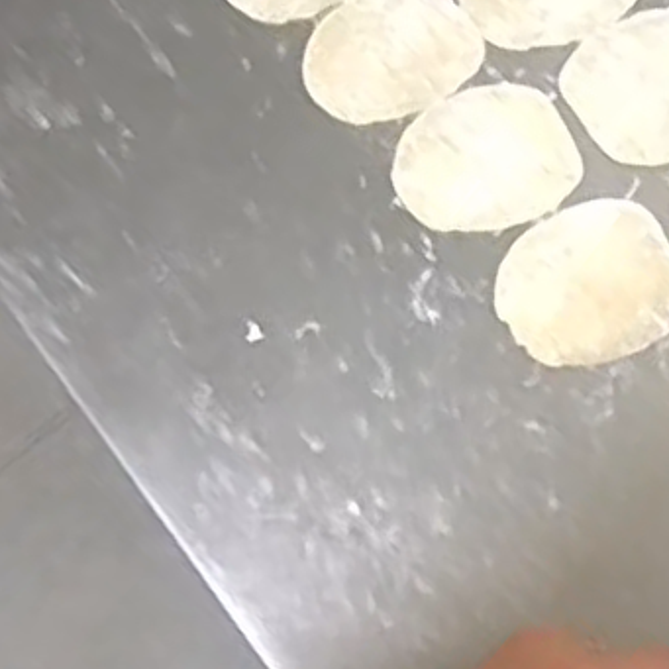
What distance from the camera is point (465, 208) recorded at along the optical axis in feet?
1.803

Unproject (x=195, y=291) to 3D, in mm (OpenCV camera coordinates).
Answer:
(-59, -19, 553)

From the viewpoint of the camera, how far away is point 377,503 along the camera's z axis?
51.7cm

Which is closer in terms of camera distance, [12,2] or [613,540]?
[613,540]

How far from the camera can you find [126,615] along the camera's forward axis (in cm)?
134.8

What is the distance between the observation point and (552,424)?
1.692ft

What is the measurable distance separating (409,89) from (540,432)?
169 millimetres

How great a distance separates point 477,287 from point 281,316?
84 mm

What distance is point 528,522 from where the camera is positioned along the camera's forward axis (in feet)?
1.652

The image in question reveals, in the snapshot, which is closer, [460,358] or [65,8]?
[460,358]

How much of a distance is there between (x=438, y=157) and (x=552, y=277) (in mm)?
76

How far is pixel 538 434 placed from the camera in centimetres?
51.5

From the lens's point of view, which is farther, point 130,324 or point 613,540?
point 130,324

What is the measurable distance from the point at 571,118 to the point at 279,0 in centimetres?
15.3

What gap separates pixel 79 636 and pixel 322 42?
91.2cm

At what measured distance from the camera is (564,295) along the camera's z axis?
53.1 cm

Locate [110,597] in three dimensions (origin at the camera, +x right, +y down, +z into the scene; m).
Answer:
(-0.220, 0.258, 1.348)

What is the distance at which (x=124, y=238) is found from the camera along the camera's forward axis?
56.2 centimetres

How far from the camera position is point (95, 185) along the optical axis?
577mm

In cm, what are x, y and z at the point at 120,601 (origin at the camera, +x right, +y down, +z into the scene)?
(-21.0, 26.3, 134.8)

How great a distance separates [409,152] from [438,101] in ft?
0.096
